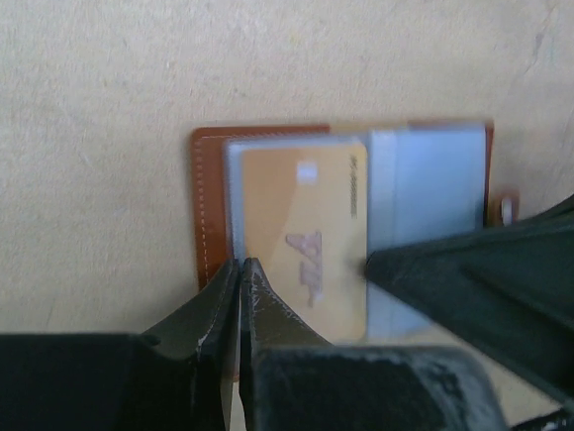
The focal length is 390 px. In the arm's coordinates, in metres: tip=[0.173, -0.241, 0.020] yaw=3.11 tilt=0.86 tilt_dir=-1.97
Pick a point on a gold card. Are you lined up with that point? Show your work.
Gold card: at (304, 194)
Spot straight below the gripper: (233, 262)
Gap right in the picture ≈ 0.027 m
Gap up in the picture ≈ 0.028 m
Picture right, in the arm's axes = (cos(yaw), sin(yaw)) = (cos(3.11), sin(3.11)) = (-1.000, 0.032)
Picture up, in the arm's axes = (-sin(yaw), cos(yaw)) = (-0.032, -1.000)
Move = gap right * picture right + gap up * picture up = 0.027 * (-1.000, 0.032) + 0.028 * (-0.032, -1.000) = (-0.028, -0.027) m
Goal = tip + move = (0.173, -0.241) + (-0.028, -0.027) = (0.145, -0.268) m
Distance to move = sqrt((-0.028)^2 + (-0.027)^2) = 0.039 m
Lined up (within 0.02 m)? 0.039 >= 0.02, so no
